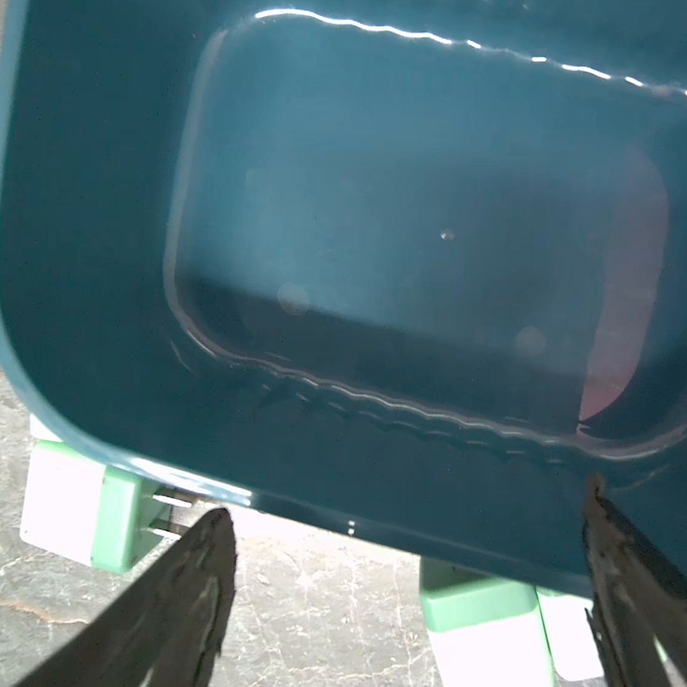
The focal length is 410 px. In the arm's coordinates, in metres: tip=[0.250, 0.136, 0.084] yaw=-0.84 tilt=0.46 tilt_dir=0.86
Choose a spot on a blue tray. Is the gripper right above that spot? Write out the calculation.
Blue tray: pixel (427, 238)
Spot straight below the gripper: (410, 527)
Offset right in the picture ≈ 0.003 m
Offset up in the picture ≈ 0.079 m
Picture right, in the arm's axes = (cos(yaw), sin(yaw)) = (cos(-0.84), sin(-0.84)) = (0.667, -0.745)
Picture up, in the arm's axes = (-sin(yaw), cos(yaw)) = (0.745, 0.667)
Move = offset right × picture right + offset up × picture up = 0.003 × (0.667, -0.745) + 0.079 × (0.745, 0.667) = (0.061, 0.050) m
Goal = tip + move = (0.250, 0.136) + (0.061, 0.050) = (0.311, 0.186) m
Distance to move = √(0.061² + 0.050²) = 0.079 m
Lined up (within 0.02 m)? 0.079 ≥ 0.02, so no
